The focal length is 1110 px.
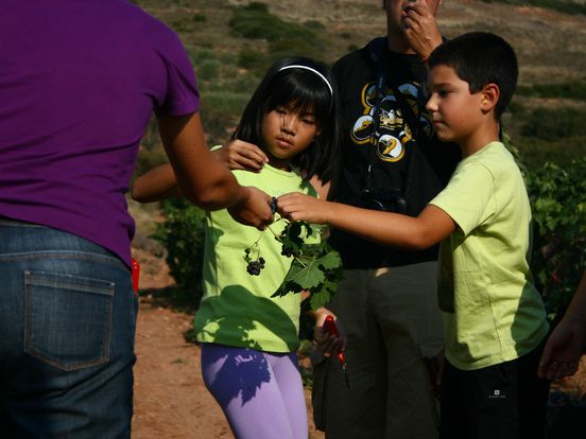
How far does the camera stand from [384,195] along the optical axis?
393cm

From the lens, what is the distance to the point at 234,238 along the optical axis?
3.57 m

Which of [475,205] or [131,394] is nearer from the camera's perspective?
[131,394]

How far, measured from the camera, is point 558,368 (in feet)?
11.1

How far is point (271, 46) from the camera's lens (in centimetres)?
4804

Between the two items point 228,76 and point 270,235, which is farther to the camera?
point 228,76

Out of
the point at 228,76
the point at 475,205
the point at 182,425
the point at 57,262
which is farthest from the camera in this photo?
the point at 228,76

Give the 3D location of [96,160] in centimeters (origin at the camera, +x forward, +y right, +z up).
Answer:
(238, -42, 13)

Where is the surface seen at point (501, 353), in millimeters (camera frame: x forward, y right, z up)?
(3347, 631, -406)

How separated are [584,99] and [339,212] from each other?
3921cm

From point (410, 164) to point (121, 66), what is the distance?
1.83m

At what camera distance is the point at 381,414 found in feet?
13.9

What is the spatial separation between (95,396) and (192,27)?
51.2 m

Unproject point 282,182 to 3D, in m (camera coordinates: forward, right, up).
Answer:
(3.72, -0.03, 0.12)

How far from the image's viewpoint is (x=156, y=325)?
9.80m

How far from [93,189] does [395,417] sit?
2063 millimetres

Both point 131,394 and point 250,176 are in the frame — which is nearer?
point 131,394

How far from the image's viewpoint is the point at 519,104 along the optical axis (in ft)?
123

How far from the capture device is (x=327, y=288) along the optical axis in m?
3.27

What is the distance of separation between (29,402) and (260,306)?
4.05 feet

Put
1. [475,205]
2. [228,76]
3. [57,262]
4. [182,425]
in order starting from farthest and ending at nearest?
[228,76] > [182,425] > [475,205] > [57,262]

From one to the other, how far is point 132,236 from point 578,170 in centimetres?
549

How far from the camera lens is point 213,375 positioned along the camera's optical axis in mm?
3454
